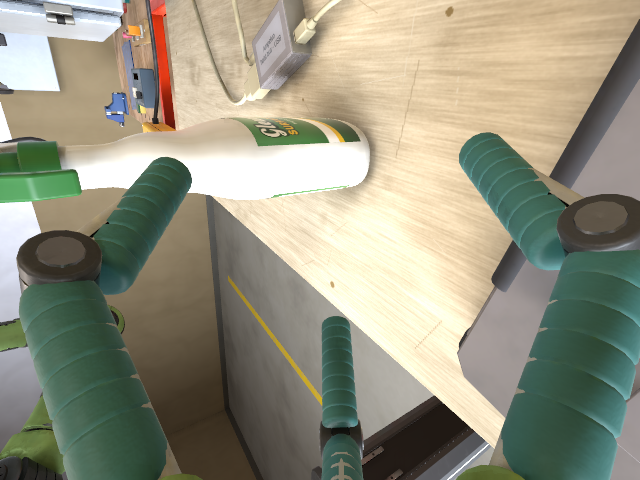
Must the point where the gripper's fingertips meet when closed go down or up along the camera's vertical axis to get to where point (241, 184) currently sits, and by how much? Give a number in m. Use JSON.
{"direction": "up", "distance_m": 0.033}

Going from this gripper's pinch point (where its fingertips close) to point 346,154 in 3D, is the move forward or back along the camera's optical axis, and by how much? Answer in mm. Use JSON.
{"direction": "forward", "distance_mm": 130}

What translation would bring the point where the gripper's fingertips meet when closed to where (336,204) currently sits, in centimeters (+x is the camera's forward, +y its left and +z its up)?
(20.3, -1.3, 3.1)

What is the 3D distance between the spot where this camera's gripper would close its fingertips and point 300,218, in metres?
0.271

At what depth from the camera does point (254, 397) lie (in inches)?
165.91

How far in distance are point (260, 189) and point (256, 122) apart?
5.1cm

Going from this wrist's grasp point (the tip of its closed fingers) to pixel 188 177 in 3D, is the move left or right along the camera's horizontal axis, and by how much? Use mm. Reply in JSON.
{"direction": "left", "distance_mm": 45}

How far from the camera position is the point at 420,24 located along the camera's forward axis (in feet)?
0.715

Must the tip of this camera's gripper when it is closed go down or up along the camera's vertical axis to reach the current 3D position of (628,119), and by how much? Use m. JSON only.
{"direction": "up", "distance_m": 0.037}

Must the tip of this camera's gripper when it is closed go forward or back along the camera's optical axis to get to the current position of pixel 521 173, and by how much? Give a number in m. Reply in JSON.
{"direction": "back", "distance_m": 0.047}

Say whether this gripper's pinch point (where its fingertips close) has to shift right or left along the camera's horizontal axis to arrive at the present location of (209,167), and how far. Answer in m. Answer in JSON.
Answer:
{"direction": "left", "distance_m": 0.074}

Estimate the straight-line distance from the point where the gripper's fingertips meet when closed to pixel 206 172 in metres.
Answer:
0.125

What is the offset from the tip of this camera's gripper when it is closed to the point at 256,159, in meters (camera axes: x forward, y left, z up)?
(0.093, 0.045, 0.049)

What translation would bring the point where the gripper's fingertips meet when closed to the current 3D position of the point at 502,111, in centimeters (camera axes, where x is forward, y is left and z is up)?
(5.6, -9.7, 6.7)

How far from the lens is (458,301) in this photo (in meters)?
0.234

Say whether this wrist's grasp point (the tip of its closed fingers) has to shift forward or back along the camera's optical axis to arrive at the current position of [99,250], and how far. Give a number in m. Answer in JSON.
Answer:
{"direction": "back", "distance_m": 0.057}

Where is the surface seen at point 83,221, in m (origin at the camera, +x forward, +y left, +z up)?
(3.458, 2.411, 0.189)

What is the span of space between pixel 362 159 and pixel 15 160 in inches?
8.68

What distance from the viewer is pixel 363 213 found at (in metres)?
0.301

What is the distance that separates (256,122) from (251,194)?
53 millimetres
